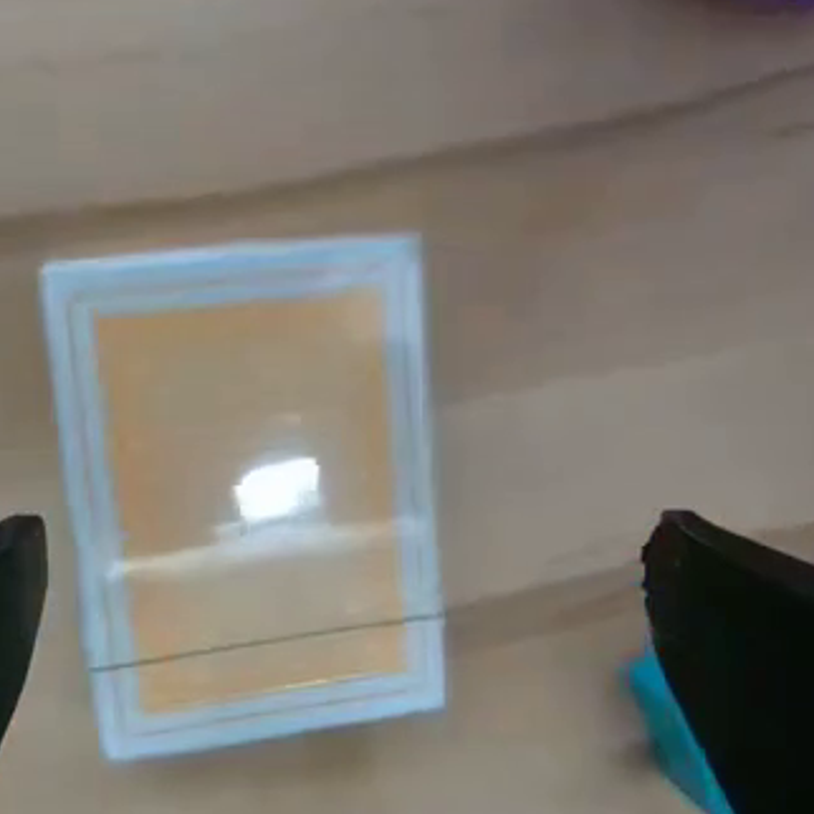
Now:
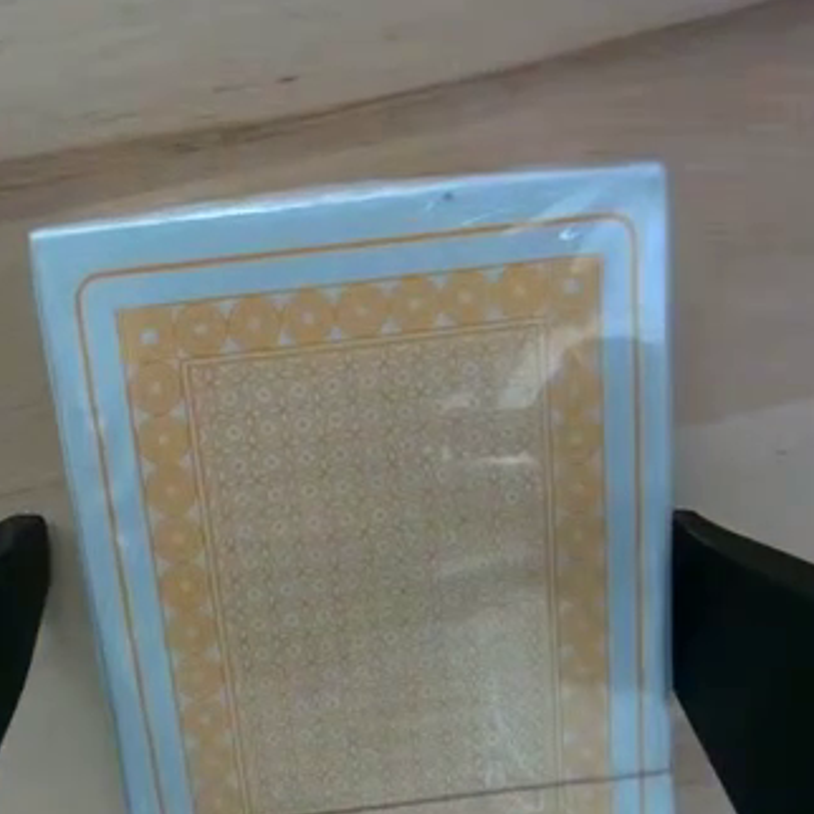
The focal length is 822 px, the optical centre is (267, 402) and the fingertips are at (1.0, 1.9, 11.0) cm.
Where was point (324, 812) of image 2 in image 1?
[219, 648]
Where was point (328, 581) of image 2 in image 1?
[225, 489]
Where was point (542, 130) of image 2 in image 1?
[354, 213]
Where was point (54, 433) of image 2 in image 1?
[50, 397]
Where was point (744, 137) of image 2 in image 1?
[477, 225]
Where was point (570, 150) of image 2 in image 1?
[368, 226]
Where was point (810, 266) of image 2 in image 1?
[517, 307]
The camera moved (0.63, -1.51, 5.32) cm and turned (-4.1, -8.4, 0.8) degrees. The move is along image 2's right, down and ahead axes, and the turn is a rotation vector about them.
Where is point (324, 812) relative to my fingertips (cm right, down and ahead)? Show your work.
In image 1: (219, 648)
Lens distortion: small
With the camera's turn undone = (219, 648) rotated by (4.1, 8.4, -0.8) degrees = (343, 585)
Shift in y = 585 − 812 = -227 px
Pixels from centre = 585 − 402 = 183 px
Depth = (focal length × move down − pixels from centre × move ahead) / shift = (822 × (-1.51) − 183 × 5.32) / (-227) = (-1241.22 − 973.56) / (-227) = -2214.78 / (-227) = 9.8 cm
Right of the camera = (x − centre x) × depth / focal length = (324 − 267) × 9.8 / 822 = 0.7 cm
Down from the camera = (y − centre y) × depth / focal length = (812 − 402) × 9.8 / 822 = 4.9 cm
From the fingertips = (right, down, depth) − fingertips = (0.7, 4.9, 9.8) − (1.0, 1.9, 11.0) = (-0.3, 3.0, -1.2) cm
Between the fingers? no
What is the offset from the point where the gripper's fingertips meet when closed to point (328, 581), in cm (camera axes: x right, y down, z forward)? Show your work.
In image 1: (225, 489)
Lens distortion: small
With the camera's turn undone = (225, 489) rotated by (4.1, 8.4, -0.8) degrees = (347, 430)
Shift in y = 430 − 581 = -151 px
Pixels from centre = 430 − 402 = 28 px
Depth = (focal length × move down − pixels from centre × move ahead) / shift = (822 × (-1.51) − 28 × 5.32) / (-151) = (-1241.22 − 148.96) / (-151) = -1390.18 / (-151) = 9.2 cm
Right of the camera = (x − centre x) × depth / focal length = (328 − 267) × 9.2 / 822 = 0.7 cm
Down from the camera = (y − centre y) × depth / focal length = (581 − 402) × 9.2 / 822 = 2.0 cm
From the fingertips = (right, down, depth) − fingertips = (0.7, 2.0, 9.2) − (1.0, 1.9, 11.0) = (-0.3, 0.1, -1.8) cm
Between the fingers? yes
